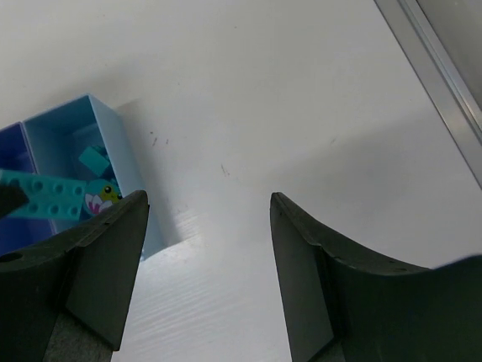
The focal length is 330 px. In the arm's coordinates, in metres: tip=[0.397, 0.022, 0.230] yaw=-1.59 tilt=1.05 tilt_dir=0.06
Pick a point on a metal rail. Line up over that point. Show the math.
Metal rail: pixel (423, 25)
Spot straight below the gripper: (243, 208)
Error right in the picture: about 0.202 m
Error up in the picture: about 0.203 m
Picture right, in the arm's axes = (cos(yaw), sin(yaw)) = (cos(-1.59), sin(-1.59)) = (-0.019, -1.000)
Picture up, in the arm's axes = (-sin(yaw), cos(yaw)) = (1.000, -0.019)
Move = error right * picture right + error up * picture up = 0.202 * (-0.019, -1.000) + 0.203 * (1.000, -0.019) = (0.199, -0.206) m
Target = tip + move = (0.397, 0.022) + (0.199, -0.206) = (0.596, -0.184) m
Length of the move = sqrt(0.199^2 + (-0.206)^2) = 0.286 m
Lined up before moving (within 0.02 m)? 0.286 >= 0.02, so no
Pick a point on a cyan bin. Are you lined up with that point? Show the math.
Cyan bin: pixel (116, 139)
Spot straight below the gripper: (243, 208)
Error right in the picture: about -0.128 m
Error up in the picture: about 0.070 m
Picture right, in the arm's axes = (cos(yaw), sin(yaw)) = (cos(-1.59), sin(-1.59)) = (-0.019, -1.000)
Picture up, in the arm's axes = (-sin(yaw), cos(yaw)) = (1.000, -0.019)
Move = error right * picture right + error up * picture up = -0.128 * (-0.019, -1.000) + 0.070 * (1.000, -0.019) = (0.072, 0.127) m
Target = tip + move = (0.397, 0.022) + (0.072, 0.127) = (0.469, 0.149) m
Length of the move = sqrt(0.072^2 + 0.127^2) = 0.146 m
Lined up (within 0.02 m)? 0.146 >= 0.02, so no
